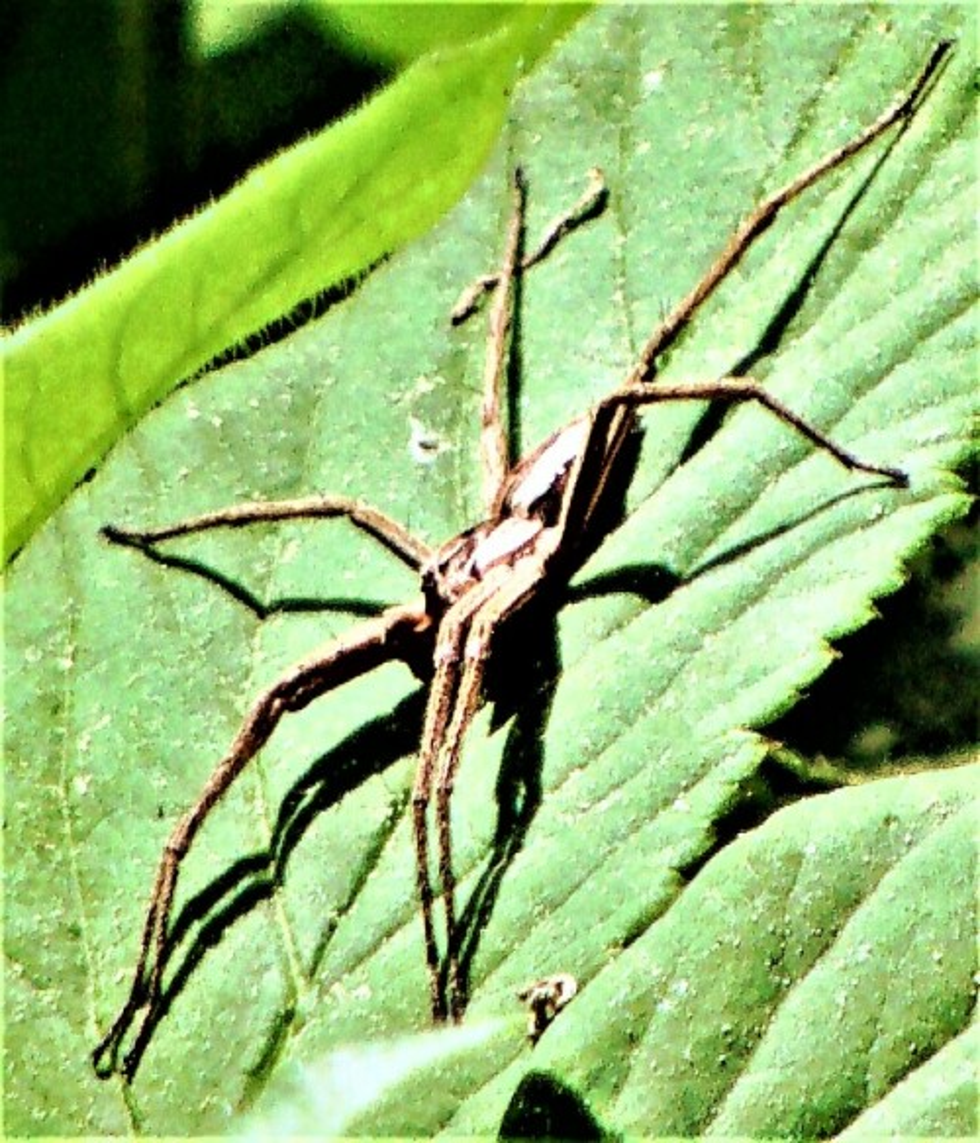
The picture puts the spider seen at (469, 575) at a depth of 0.081 meters.
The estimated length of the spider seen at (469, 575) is 0.050 meters.
